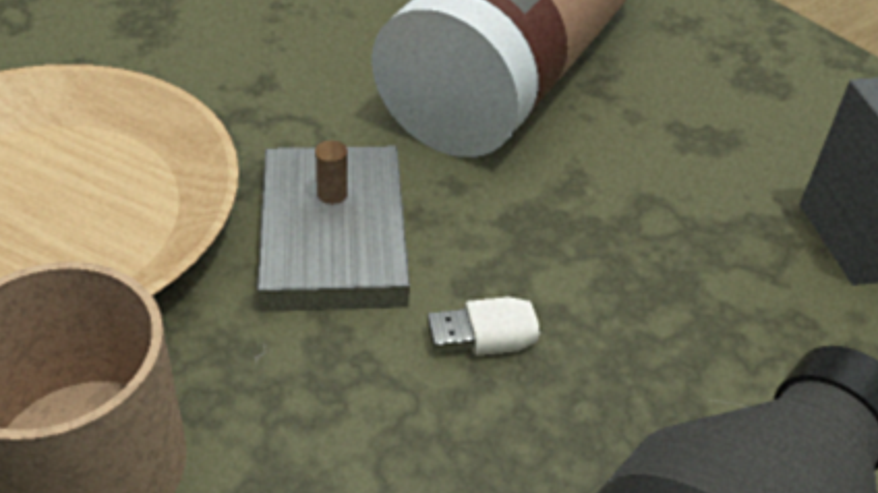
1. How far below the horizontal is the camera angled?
approximately 45 deg
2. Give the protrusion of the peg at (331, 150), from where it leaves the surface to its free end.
approximately 2cm
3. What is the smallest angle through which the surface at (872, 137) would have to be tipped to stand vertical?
approximately 0 deg
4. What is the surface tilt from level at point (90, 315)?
approximately 90 deg
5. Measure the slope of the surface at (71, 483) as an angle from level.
approximately 90 deg
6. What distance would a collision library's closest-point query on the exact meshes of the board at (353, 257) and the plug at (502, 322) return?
approximately 1cm
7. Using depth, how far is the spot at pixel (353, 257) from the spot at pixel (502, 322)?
approximately 5cm
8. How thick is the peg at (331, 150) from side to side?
approximately 1cm
